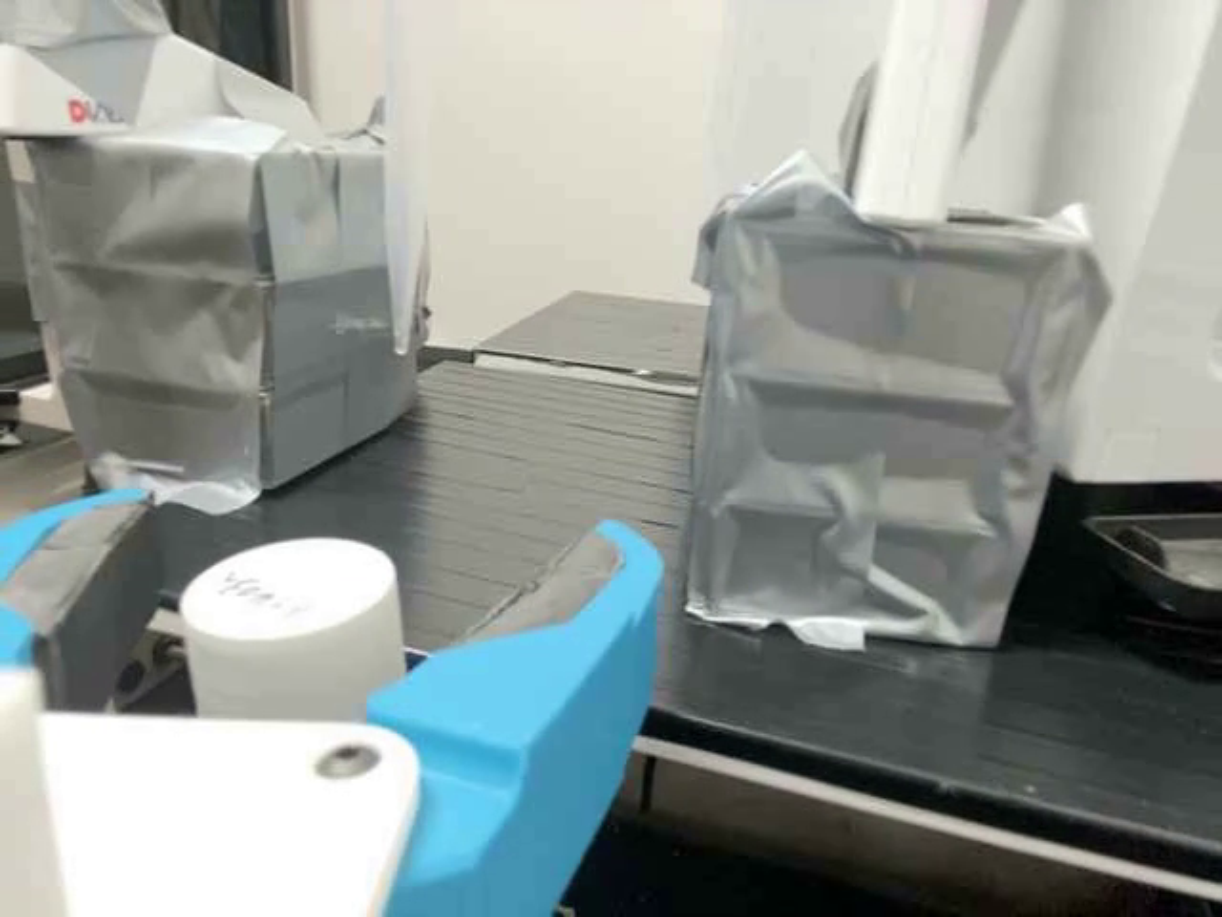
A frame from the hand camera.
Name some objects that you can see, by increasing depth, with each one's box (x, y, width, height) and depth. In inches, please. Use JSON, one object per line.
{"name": "silver wrapped box", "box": [687, 155, 420, 493], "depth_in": 8.3}
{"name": "black plastic tray", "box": [1085, 514, 137, 113], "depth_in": 8.9}
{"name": "silver wrapped box", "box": [19, 118, 397, 394], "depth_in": 10.4}

